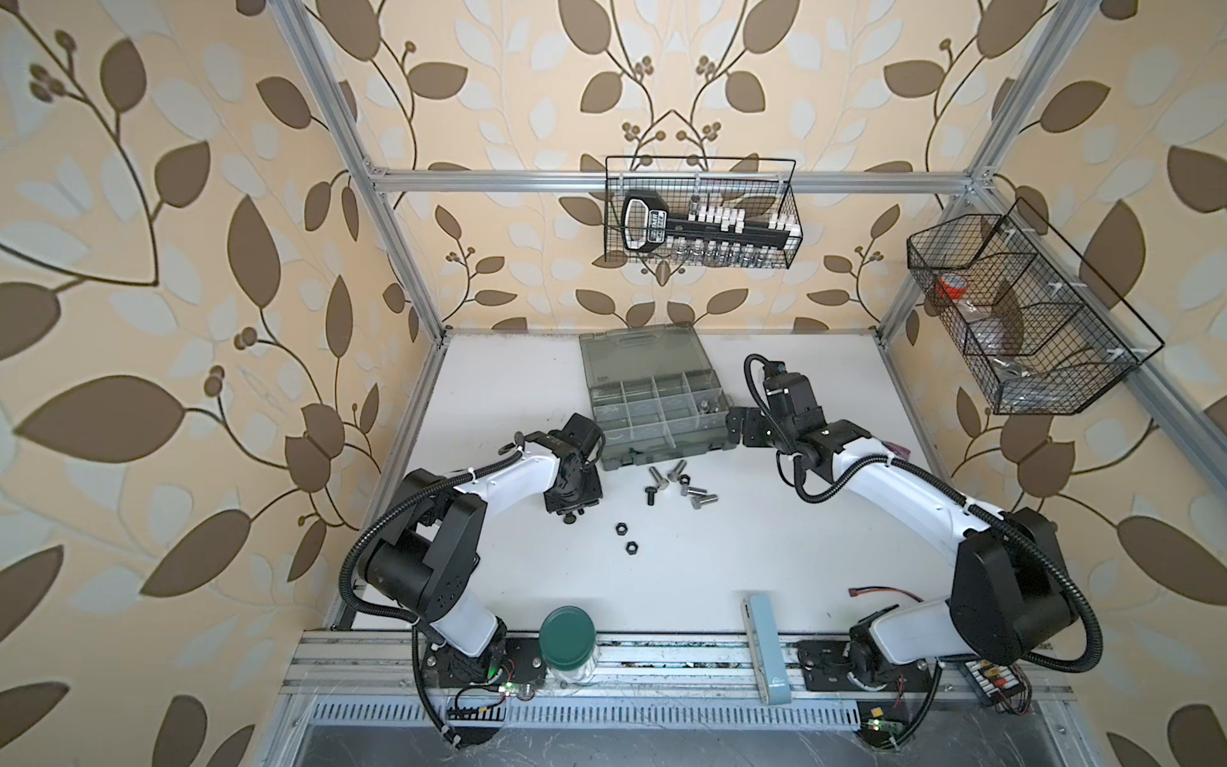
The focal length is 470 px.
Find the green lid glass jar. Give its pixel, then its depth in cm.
(566, 626), 69.7 cm
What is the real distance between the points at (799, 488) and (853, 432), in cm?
11.0
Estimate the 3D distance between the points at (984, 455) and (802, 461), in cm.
56.3
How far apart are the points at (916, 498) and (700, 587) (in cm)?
44.3
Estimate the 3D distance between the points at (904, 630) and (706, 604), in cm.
32.0
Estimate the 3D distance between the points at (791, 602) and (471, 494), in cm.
59.2
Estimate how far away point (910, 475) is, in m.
0.533
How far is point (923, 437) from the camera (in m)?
1.081
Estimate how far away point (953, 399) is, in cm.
101.1
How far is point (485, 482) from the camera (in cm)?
52.9
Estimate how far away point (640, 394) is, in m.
1.103
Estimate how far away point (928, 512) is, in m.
0.489
